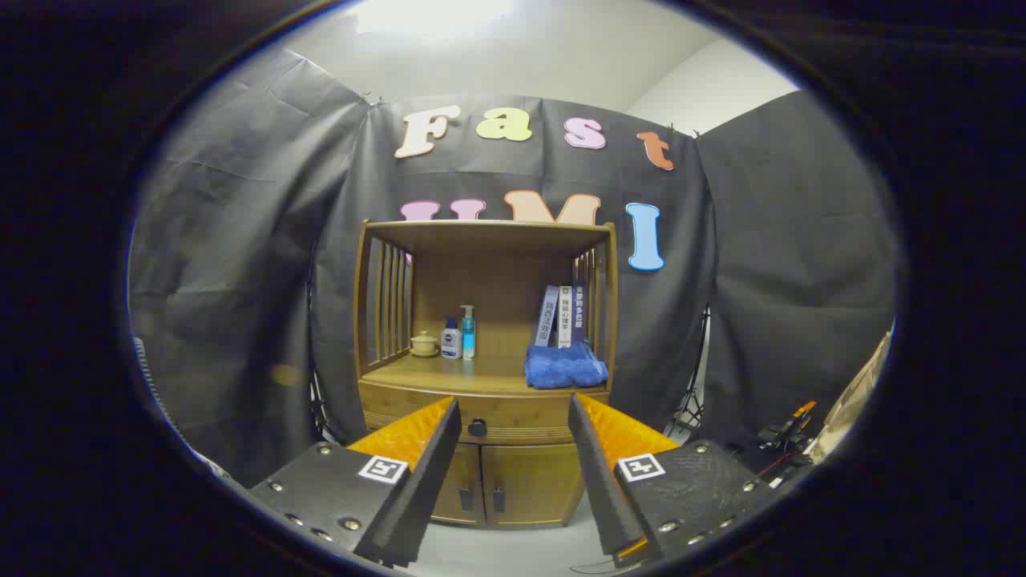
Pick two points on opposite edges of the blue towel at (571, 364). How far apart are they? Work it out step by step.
Real size ≈ 16.7 cm
Edge pixels: (524, 367), (603, 363)
Size in pixels = √((603 - 524)² + (367 - 363)²) = 79 px
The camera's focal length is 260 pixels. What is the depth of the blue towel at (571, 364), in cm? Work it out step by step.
Distance = focal length × real size / size in pixels = 260 × 16.7 / 79 = 55.0 cm
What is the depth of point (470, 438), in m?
0.473
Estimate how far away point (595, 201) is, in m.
0.925
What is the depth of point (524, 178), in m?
0.906
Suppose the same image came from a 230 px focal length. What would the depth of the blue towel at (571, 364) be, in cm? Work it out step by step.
Distance = focal length × real size / size in pixels = 230 × 16.7 / 79 = 48.6 cm
